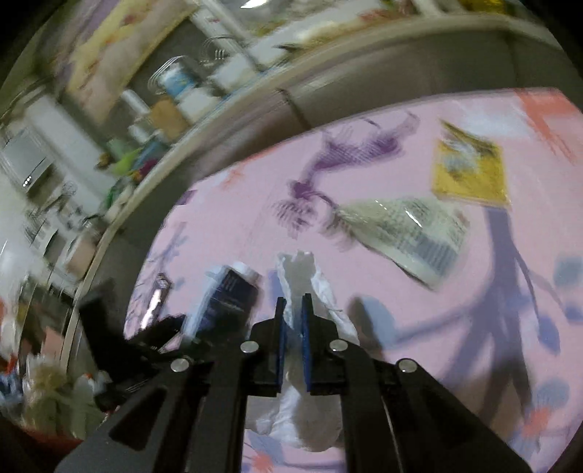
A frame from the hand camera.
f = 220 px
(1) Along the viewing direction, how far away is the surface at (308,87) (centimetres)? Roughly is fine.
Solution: 45 cm
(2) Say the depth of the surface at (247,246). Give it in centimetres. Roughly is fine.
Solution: 29 cm
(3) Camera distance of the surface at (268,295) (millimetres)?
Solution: 223 mm
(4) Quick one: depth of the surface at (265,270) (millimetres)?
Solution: 246 mm
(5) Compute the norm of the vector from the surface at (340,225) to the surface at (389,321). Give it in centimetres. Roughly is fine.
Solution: 11 cm
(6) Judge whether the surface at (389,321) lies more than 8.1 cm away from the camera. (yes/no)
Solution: yes
